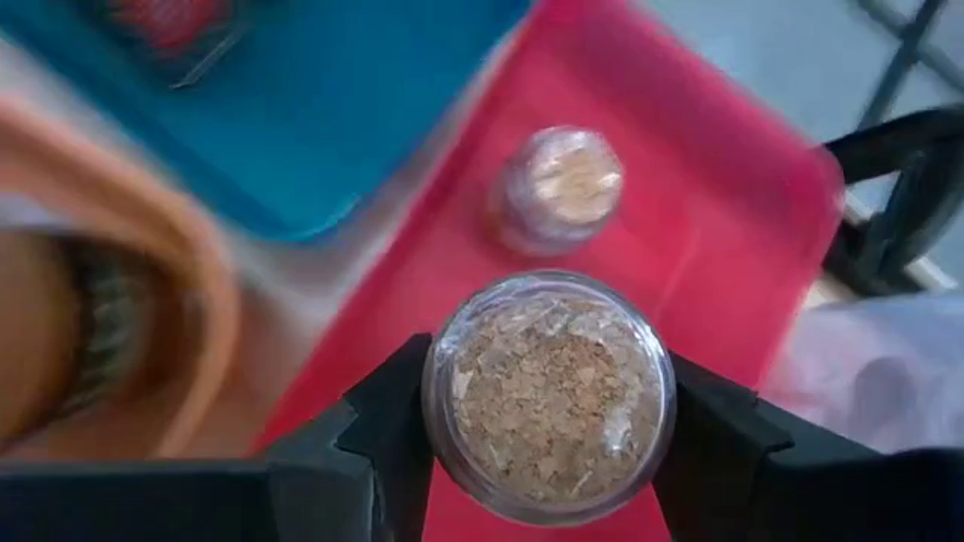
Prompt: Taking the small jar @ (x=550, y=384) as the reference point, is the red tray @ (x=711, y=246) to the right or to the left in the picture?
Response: right

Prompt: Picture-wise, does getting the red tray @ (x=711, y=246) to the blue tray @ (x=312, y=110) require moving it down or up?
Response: up

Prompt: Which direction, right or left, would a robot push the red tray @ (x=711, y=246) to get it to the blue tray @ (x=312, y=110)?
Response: left

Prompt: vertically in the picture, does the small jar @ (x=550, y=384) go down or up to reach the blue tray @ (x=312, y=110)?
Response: up

